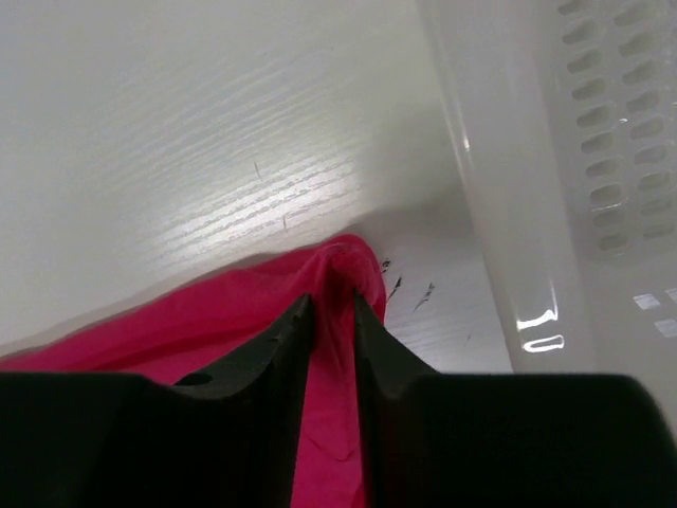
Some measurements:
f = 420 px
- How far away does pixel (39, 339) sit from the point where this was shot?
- 22.2 centimeters
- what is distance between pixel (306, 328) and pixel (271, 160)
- 8.1 centimeters
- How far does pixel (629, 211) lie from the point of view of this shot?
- 15.6 centimeters
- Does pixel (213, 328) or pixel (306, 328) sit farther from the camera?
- pixel (213, 328)
